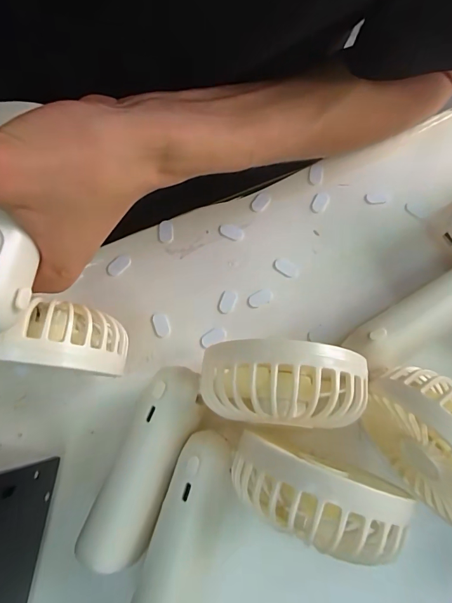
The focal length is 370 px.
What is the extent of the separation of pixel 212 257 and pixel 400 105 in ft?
0.53

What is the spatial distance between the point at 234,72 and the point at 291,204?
0.343ft

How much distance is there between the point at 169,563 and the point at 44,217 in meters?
0.18

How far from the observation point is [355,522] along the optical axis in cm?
15.0

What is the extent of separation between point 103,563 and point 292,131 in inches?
9.86

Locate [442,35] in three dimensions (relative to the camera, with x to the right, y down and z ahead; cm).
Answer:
(12.4, -15.3, 21.3)

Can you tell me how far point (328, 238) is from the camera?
27.8 cm

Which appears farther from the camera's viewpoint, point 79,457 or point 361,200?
point 361,200

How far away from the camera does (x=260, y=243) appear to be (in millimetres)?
277

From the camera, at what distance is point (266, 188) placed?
0.948ft

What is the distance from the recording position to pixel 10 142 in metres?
0.14

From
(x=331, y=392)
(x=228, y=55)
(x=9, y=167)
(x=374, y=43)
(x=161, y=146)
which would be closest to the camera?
(x=9, y=167)

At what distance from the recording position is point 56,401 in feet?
0.82

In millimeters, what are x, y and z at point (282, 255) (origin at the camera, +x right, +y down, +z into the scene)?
(42, -34, 275)

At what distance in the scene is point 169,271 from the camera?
0.27m

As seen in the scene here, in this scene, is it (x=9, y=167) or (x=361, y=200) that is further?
(x=361, y=200)

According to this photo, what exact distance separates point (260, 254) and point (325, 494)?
16.8 centimetres

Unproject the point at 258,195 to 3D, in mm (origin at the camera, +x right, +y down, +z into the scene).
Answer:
(25, -83, 289)

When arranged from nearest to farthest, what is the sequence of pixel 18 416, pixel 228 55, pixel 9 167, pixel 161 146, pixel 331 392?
pixel 9 167, pixel 161 146, pixel 331 392, pixel 18 416, pixel 228 55

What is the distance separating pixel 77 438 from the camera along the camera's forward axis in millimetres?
242

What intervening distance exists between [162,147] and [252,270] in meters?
0.12

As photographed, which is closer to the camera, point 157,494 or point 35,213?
point 35,213

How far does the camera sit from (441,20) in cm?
20.6
